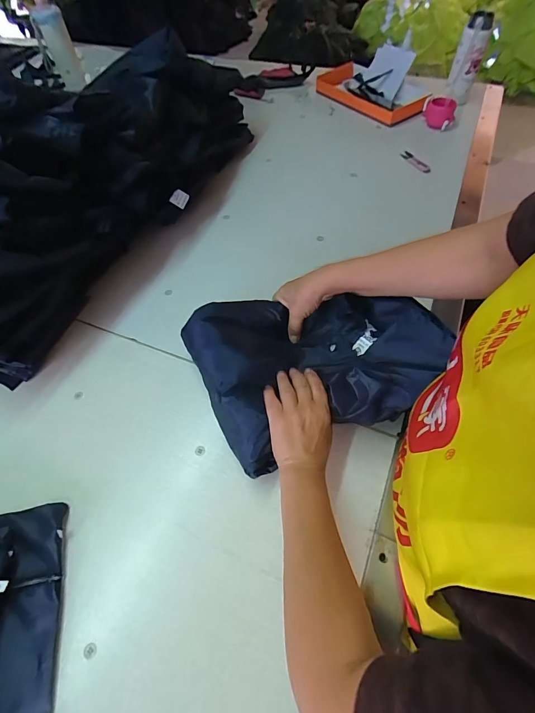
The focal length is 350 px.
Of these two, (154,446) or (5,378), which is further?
(5,378)

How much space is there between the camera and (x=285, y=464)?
406mm

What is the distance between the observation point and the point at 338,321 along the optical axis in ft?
1.658

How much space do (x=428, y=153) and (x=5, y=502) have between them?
1.140 meters

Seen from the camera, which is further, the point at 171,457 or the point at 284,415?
the point at 171,457

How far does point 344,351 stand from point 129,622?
410 mm

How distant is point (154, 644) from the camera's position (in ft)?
1.237

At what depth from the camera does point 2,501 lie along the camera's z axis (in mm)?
457

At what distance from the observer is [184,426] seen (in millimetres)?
514

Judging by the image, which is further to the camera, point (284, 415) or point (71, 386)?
point (71, 386)

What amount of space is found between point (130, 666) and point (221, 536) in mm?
150

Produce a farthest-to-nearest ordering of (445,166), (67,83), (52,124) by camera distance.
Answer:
(67,83) → (445,166) → (52,124)

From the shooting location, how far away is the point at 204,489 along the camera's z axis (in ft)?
1.520

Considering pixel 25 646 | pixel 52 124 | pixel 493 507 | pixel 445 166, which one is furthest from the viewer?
pixel 445 166

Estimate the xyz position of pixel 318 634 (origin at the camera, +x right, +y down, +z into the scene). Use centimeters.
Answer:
(3.7, 20.1, 25.3)

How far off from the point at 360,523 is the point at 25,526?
0.419 metres

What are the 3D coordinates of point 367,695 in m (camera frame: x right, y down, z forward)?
(0.059, 0.200, 0.206)

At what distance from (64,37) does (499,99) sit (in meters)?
1.282

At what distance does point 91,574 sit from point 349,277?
0.482 metres

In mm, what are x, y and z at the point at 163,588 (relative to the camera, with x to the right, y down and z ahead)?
(-121, 270, 407)

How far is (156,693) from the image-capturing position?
1.161 ft

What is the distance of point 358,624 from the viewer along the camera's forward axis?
26.1 centimetres

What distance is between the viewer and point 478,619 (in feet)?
0.611
